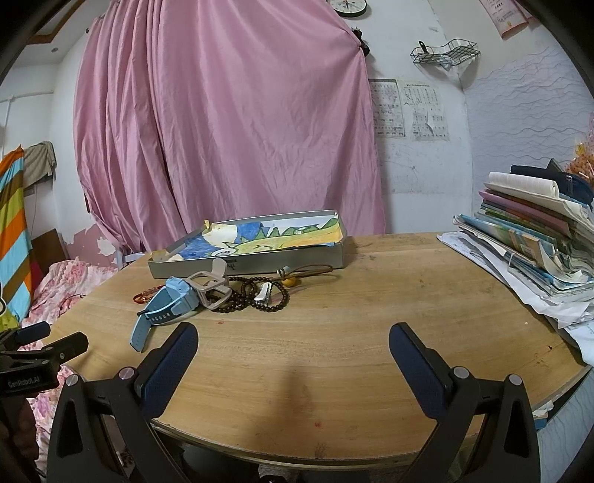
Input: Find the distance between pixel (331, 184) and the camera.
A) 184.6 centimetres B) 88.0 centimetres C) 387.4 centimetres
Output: B) 88.0 centimetres
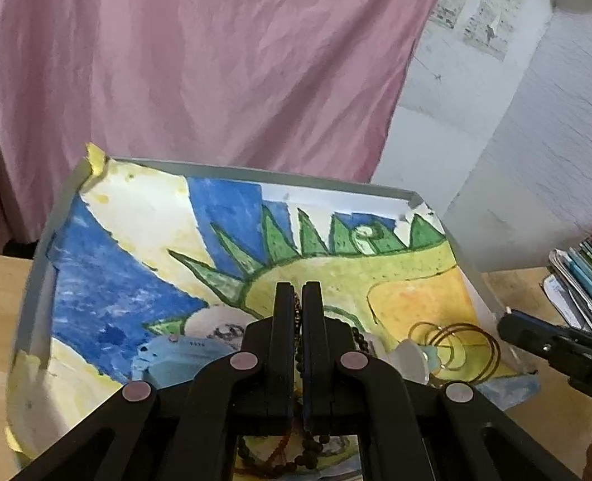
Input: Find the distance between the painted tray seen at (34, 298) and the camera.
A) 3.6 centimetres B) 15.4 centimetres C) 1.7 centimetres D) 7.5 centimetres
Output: B) 15.4 centimetres
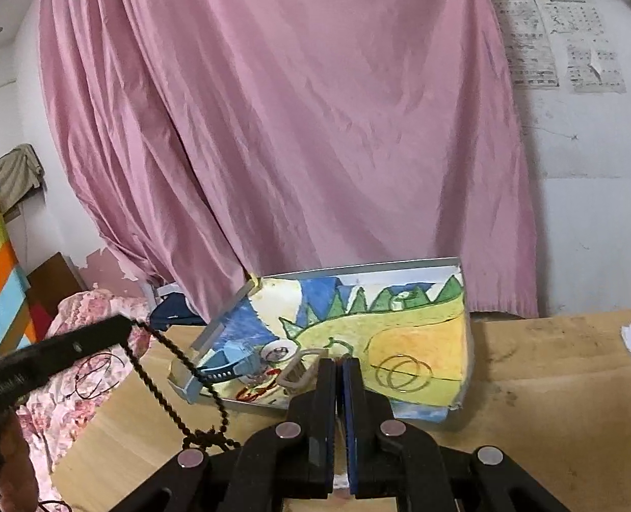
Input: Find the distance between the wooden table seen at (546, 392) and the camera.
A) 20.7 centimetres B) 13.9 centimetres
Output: A) 20.7 centimetres
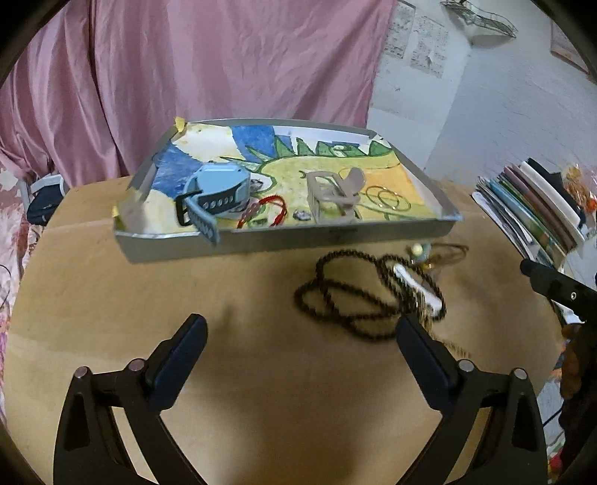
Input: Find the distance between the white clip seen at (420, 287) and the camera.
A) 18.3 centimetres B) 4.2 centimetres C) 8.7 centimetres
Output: A) 18.3 centimetres
